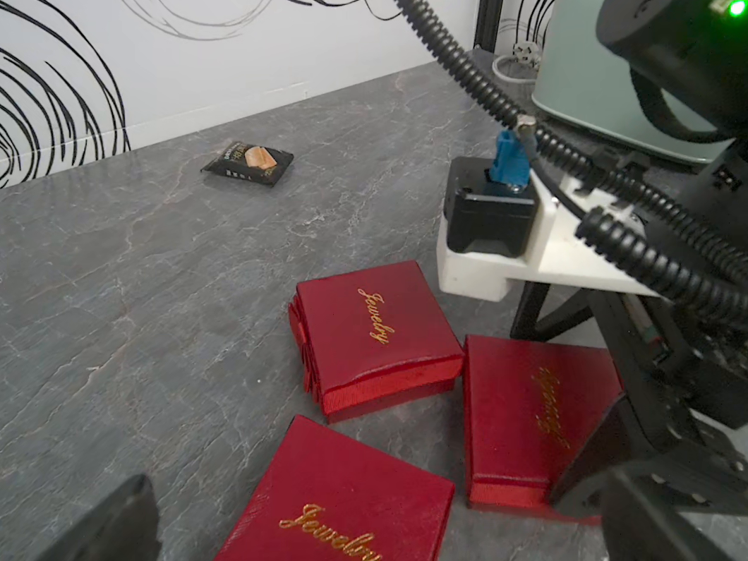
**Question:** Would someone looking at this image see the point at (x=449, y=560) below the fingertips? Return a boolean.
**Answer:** true

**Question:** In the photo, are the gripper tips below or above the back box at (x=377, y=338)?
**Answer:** below

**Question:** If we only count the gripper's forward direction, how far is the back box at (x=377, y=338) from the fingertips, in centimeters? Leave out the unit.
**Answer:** 16.0

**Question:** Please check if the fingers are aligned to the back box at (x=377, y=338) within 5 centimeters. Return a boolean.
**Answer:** false

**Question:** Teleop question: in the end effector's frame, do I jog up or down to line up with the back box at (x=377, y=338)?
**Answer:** down

